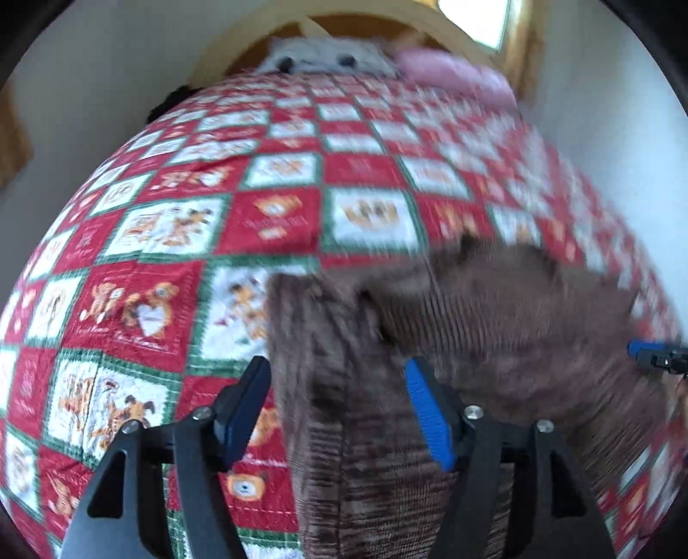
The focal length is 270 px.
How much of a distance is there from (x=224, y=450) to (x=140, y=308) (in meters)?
0.174

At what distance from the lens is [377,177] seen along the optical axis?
11.04 inches

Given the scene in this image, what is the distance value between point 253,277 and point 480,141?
0.569 m

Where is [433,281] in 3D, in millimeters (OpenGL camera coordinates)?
(75, 9, -194)

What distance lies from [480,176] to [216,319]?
40.1cm

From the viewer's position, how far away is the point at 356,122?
0.427m

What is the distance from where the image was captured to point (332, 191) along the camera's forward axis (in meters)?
0.259

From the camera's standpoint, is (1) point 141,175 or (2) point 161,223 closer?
(2) point 161,223

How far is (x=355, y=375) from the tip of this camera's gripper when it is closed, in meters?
0.023

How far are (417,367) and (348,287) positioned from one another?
8.8cm

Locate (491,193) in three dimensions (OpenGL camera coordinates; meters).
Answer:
(0.217, 0.141, -0.304)

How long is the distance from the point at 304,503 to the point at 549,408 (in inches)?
7.25

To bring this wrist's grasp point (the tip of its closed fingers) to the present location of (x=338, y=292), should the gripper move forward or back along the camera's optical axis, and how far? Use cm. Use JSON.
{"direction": "forward", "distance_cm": 4.5}

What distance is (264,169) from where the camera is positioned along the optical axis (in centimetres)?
28.8

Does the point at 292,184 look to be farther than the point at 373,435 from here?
Yes

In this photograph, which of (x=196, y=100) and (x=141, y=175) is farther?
(x=196, y=100)

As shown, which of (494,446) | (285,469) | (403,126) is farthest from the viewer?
(403,126)

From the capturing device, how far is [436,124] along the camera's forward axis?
0.480 meters

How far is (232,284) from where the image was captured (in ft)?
0.630

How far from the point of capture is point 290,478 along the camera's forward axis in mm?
121

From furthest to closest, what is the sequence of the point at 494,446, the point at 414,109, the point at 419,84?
the point at 419,84, the point at 414,109, the point at 494,446

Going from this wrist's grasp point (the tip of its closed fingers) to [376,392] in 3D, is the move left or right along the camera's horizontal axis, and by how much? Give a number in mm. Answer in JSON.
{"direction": "right", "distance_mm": 24}

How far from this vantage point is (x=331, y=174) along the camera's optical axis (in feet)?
0.922

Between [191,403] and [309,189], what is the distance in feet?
0.740

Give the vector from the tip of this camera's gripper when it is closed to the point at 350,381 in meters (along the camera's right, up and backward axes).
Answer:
(0.008, -0.016, -0.014)

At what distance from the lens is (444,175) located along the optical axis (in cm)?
31.0

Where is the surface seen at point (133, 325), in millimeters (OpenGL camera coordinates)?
(-163, -25, -165)
